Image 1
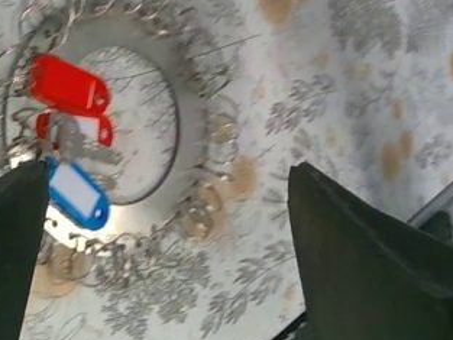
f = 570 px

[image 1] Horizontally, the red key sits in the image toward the left.
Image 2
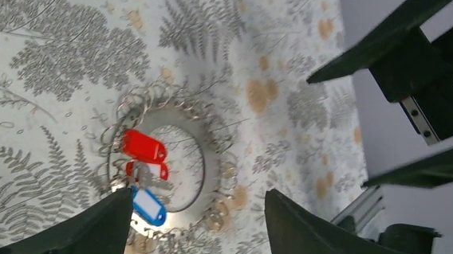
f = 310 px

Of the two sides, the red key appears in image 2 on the left.
